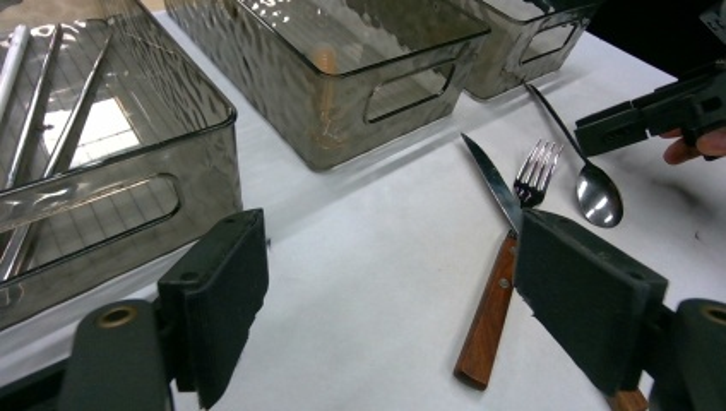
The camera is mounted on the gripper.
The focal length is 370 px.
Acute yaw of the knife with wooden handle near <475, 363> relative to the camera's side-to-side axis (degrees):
61
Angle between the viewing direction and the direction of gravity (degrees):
40
